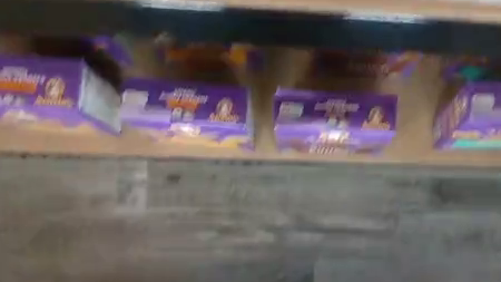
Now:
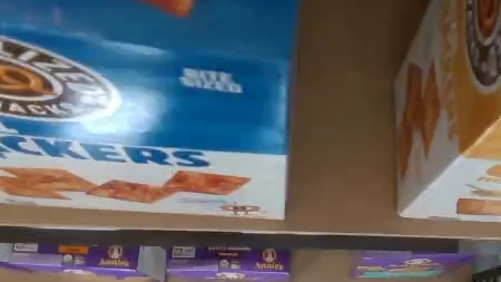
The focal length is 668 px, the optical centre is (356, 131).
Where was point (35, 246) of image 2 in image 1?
[144, 98]
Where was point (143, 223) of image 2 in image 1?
[396, 5]
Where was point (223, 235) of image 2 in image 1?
[457, 31]
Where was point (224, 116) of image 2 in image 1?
out of view
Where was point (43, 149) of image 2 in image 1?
out of view
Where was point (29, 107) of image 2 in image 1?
out of view
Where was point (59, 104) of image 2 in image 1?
out of view
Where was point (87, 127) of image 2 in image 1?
out of view
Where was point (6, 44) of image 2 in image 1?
out of view
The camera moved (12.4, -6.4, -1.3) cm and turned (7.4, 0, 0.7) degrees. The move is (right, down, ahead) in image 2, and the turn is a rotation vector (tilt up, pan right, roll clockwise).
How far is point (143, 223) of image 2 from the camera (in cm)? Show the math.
In image 1: (396, 5)
Lens distortion: small
Corrected for the turn = (396, 5) rotated by (-7.4, 0, -0.7) degrees = (394, 92)
Disparity in x = 394 - 143 = 251 px
Pixels from centre = 394 - 356 = 38 px
Depth = (focal length · move right - pixels from centre · move ahead) / disparity = (668 · 12.4 - 38 · (-1.3)) / 251 = (8283.2 - (-49.4)) / 251 = 8332.6 / 251 = 33.2 cm
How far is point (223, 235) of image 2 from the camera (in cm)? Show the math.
In image 1: (457, 31)
Lens distortion: small
Corrected for the turn = (457, 31) rotated by (-7.4, 0, -0.7) degrees = (455, 117)
Disparity in x = 455 - 223 = 232 px
Pixels from centre = 455 - 356 = 99 px
Depth = (focal length · move right - pixels from centre · move ahead) / disparity = (668 · 12.4 - 99 · (-1.3)) / 232 = (8283.2 - (-128.7)) / 232 = 8411.9 / 232 = 36.3 cm
